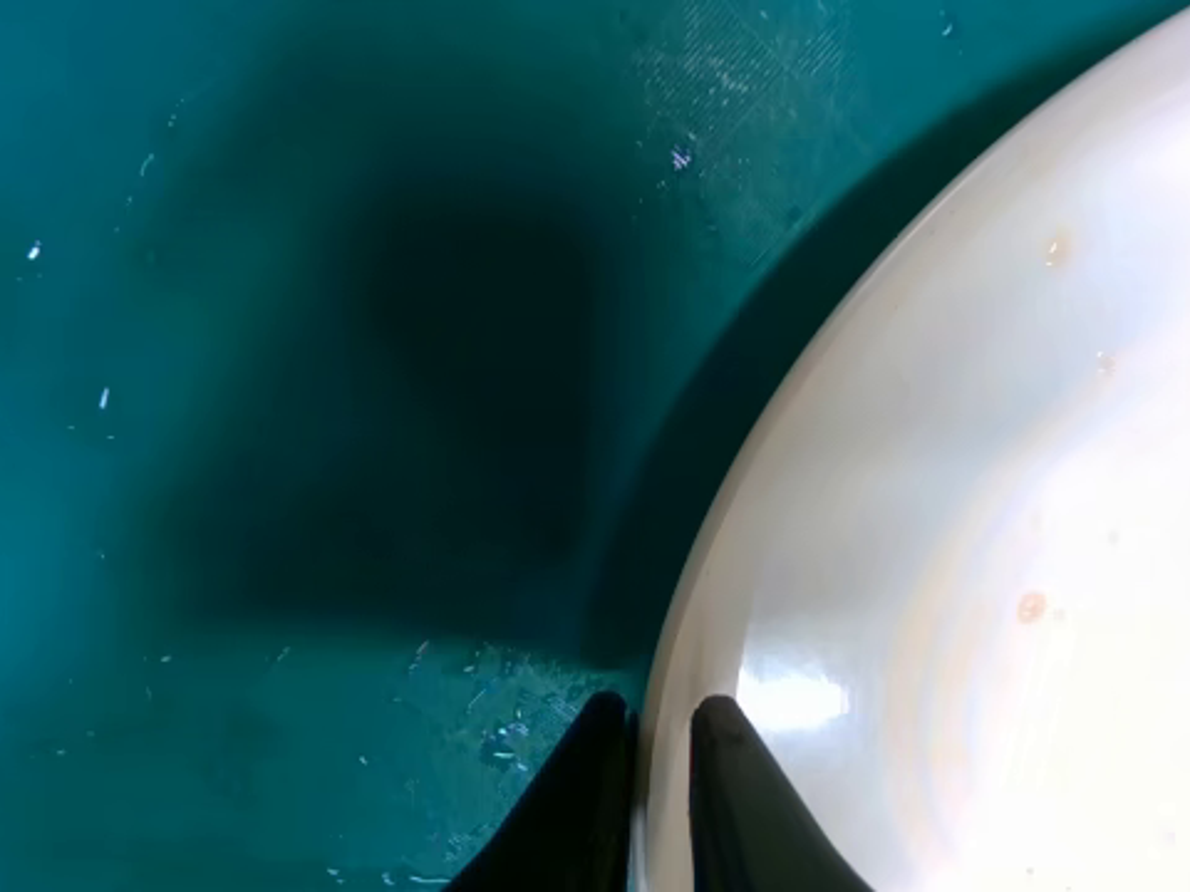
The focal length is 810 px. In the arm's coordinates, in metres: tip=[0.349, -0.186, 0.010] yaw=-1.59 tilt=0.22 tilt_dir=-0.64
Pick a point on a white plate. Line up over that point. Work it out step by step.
White plate: at (1064, 605)
Spot straight below the gripper: (653, 719)
Error right in the picture ≈ 0.055 m
Error up in the picture ≈ 0.011 m
Picture right, in the arm's axes = (cos(yaw), sin(yaw)) = (cos(-1.59), sin(-1.59)) = (-0.019, -1.000)
Picture up, in the arm's axes = (-sin(yaw), cos(yaw)) = (1.000, -0.019)
Move = error right × picture right + error up × picture up = 0.055 × (-0.019, -1.000) + 0.011 × (1.000, -0.019) = (0.010, -0.055) m
Target = tip + move = (0.349, -0.186) + (0.010, -0.055) = (0.359, -0.241) m
Distance to move = √(0.010² + (-0.055)²) = 0.056 m
Already lined up (within 0.02 m)? 0.056 ≥ 0.02, so no
